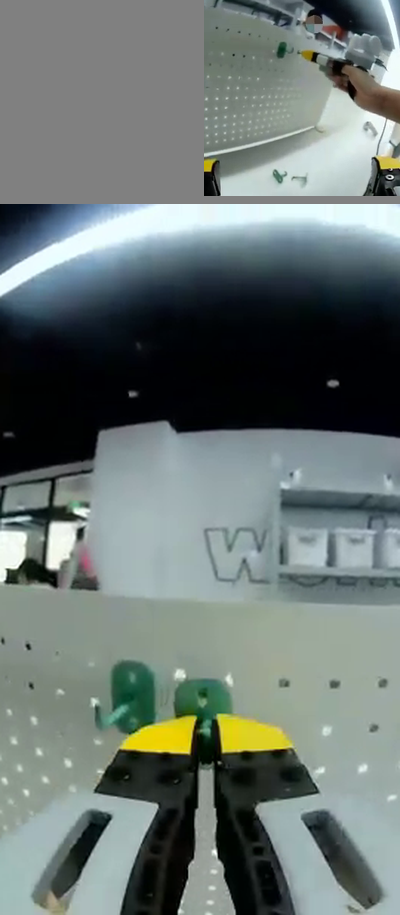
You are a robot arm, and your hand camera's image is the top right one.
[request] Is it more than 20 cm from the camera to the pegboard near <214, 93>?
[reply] yes
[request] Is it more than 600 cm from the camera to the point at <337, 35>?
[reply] no
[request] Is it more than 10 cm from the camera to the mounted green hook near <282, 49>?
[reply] yes
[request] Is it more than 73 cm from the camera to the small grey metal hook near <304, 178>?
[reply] no
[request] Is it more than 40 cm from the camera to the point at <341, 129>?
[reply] yes
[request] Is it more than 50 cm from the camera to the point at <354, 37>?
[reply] no
